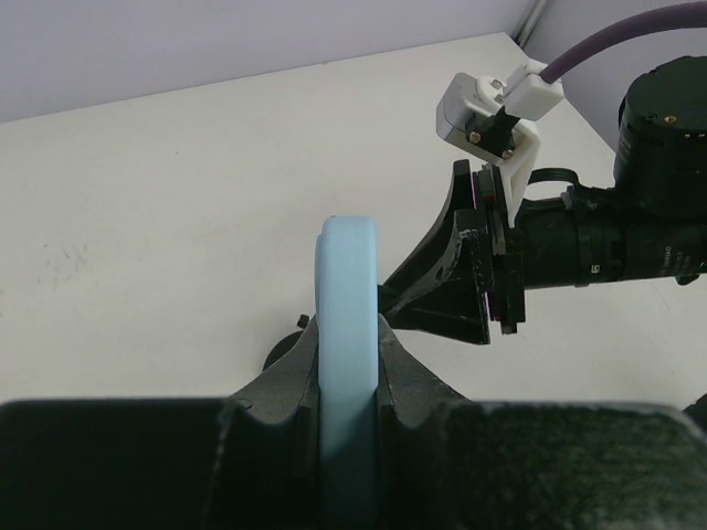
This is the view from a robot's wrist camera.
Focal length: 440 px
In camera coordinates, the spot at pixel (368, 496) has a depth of 8.2 cm.
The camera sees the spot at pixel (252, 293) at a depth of 50.5 cm.
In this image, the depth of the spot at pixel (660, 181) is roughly 20.5 cm.
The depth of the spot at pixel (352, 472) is 8.3 cm.
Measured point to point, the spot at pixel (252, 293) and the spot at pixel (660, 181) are 40.7 cm apart.
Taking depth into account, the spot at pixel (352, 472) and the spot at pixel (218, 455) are 5.2 cm apart.
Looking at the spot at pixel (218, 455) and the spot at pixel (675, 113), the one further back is the spot at pixel (675, 113).
